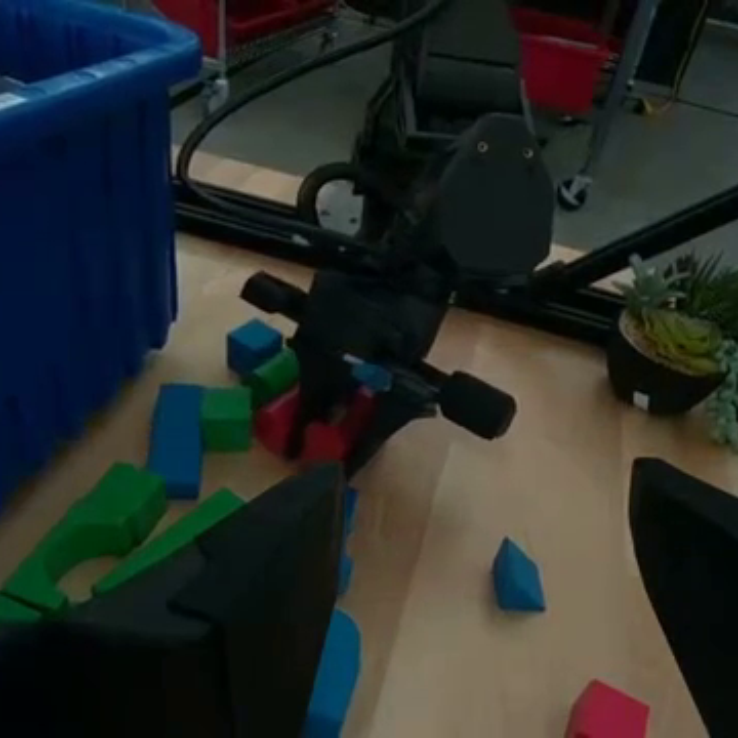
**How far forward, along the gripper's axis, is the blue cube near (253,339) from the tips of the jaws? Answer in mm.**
The blue cube near (253,339): 363 mm.

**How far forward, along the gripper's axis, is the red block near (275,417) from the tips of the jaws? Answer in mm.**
The red block near (275,417): 301 mm.

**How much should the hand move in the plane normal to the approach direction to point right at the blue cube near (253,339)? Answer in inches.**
The gripper should go 5.6 in left and 3.3 in down.

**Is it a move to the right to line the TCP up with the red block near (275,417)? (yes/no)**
no

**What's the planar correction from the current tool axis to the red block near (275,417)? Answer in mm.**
The in-plane displacement from the gripper axis to the red block near (275,417) amounts to 114 mm left and 118 mm down.

